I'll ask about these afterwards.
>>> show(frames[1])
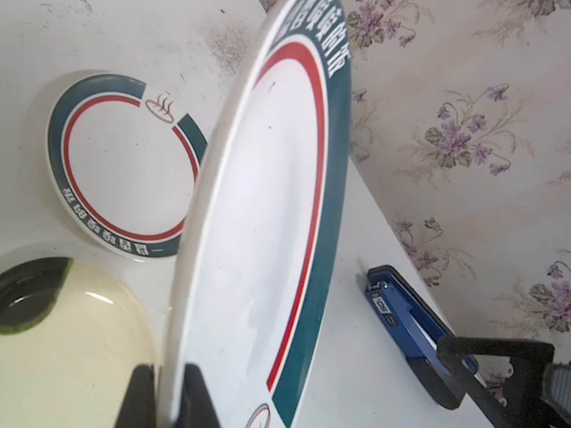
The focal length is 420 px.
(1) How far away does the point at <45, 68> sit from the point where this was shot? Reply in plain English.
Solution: Close to 34.1 centimeters.
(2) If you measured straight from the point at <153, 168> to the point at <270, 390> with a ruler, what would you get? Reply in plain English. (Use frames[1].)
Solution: Roughly 25.6 centimeters.
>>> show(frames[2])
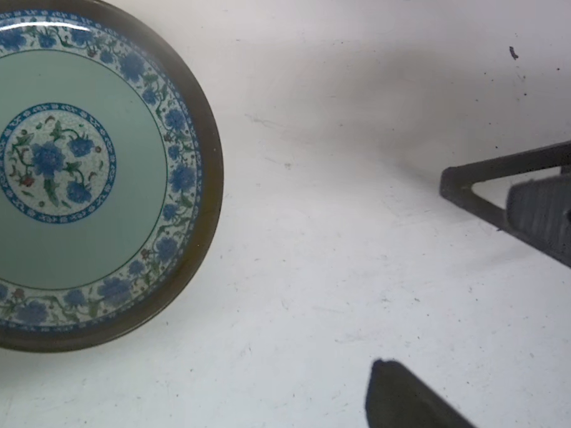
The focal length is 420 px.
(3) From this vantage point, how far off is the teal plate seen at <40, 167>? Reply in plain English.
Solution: 16.6 centimeters, roughly.
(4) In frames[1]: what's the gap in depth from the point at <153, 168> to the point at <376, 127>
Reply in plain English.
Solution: 34.9 centimeters farther.
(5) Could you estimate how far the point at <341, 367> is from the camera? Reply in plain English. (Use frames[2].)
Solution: It's 24.7 centimeters away.
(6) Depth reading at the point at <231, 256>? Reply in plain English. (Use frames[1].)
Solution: 13.7 centimeters or so.
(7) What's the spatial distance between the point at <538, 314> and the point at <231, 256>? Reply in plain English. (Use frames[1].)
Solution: Around 67.7 centimeters, point to point.
